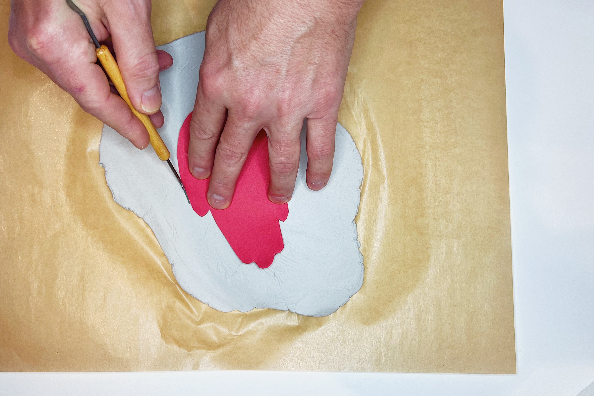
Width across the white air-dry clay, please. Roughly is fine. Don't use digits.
Sixteen centimetres
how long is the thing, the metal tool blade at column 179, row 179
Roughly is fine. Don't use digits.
Three centimetres
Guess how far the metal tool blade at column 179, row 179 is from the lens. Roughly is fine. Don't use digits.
Thirty-two centimetres
